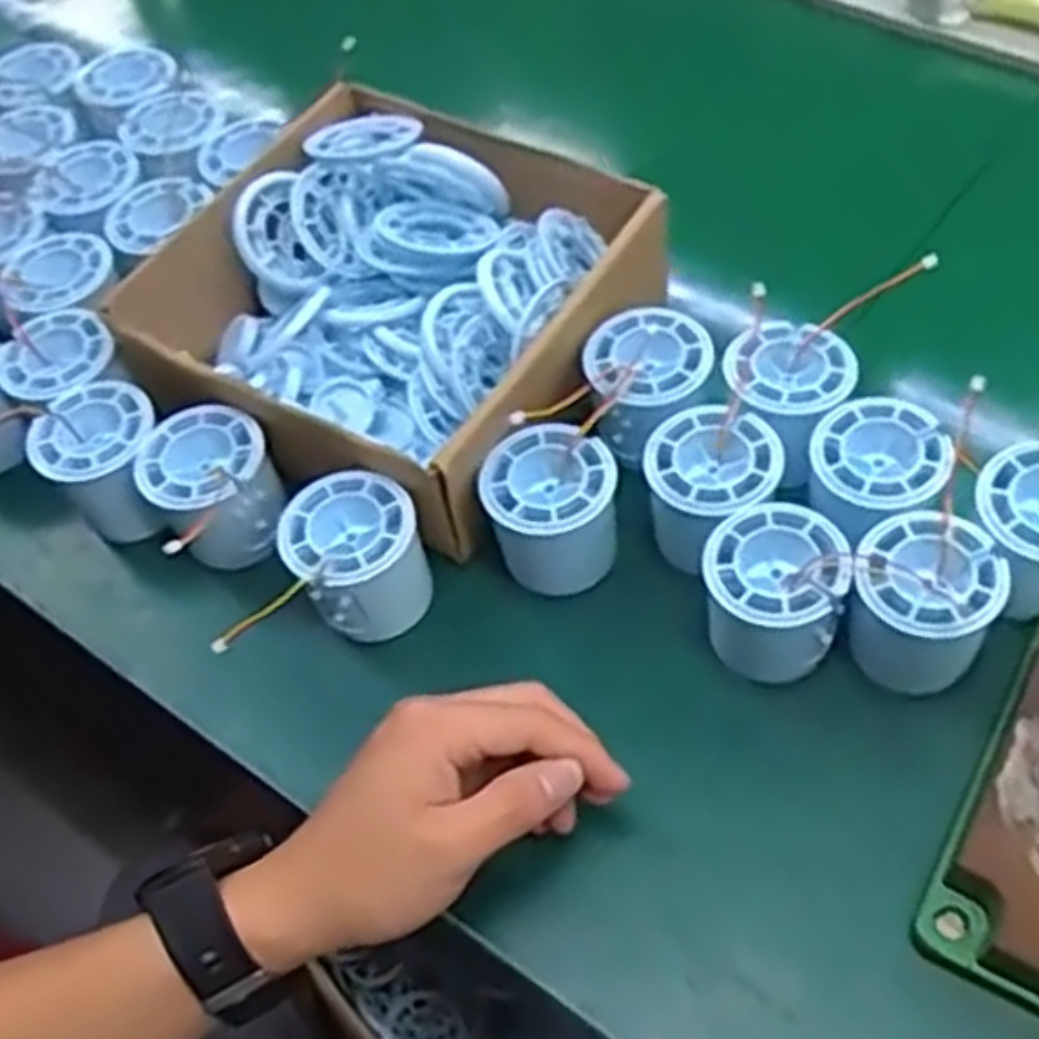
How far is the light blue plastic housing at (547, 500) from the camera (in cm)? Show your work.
Opposite edges: (547, 423), (547, 597)
Actual size ≈ 7.4 cm
Size in pixels = 597 - 423 = 174 px
Focal length ≈ 1150 px
Distance = focal length · actual size / size in pixels = 1150 · 7.4 / 174 = 48.9 cm
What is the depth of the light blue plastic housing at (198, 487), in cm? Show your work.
Opposite edges: (215, 405), (216, 571)
Actual size ≈ 7.4 cm
Size in pixels = √((216 - 215)² + (571 - 405)²) = 166 px
Distance = focal length · actual size / size in pixels = 1150 · 7.4 / 166 = 51.3 cm
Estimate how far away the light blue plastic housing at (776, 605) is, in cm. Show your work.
Opposite edges: (776, 502), (776, 685)
Actual size ≈ 7.4 cm
Size in pixels = 685 - 502 = 183 px
Distance = focal length · actual size / size in pixels = 1150 · 7.4 / 183 = 46.5 cm
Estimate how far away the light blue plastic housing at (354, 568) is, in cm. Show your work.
Opposite edges: (356, 470), (356, 643)
Actual size ≈ 7.3 cm
Size in pixels = 643 - 470 = 173 px
Distance = focal length · actual size / size in pixels = 1150 · 7.3 / 173 = 48.5 cm
